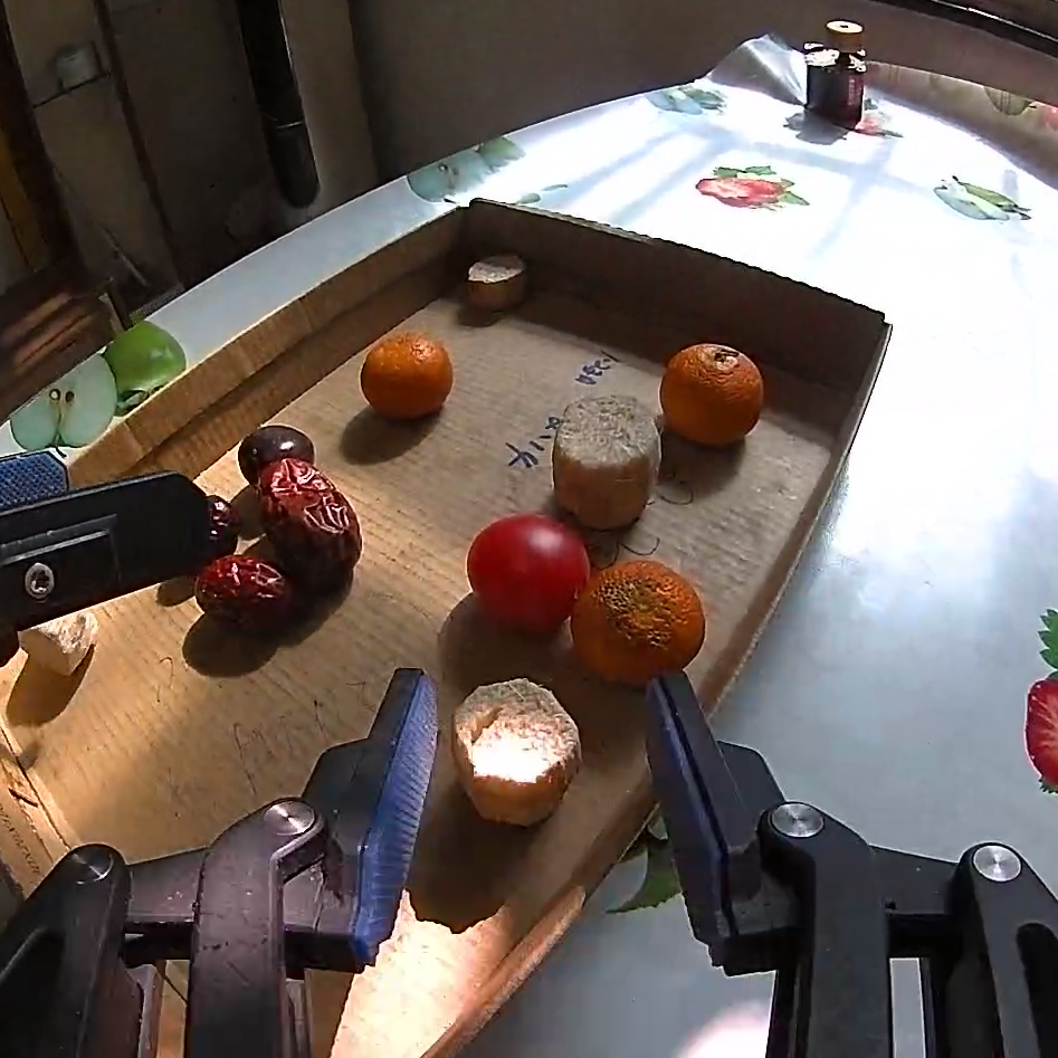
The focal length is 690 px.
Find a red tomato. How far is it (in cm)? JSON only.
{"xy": [525, 571], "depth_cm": 16.9}
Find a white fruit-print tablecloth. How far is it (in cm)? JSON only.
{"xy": [993, 521], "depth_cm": 19.9}
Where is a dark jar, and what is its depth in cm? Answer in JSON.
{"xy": [832, 79], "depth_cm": 48.7}
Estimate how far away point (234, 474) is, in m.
0.238
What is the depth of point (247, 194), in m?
1.765
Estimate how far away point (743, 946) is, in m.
0.064
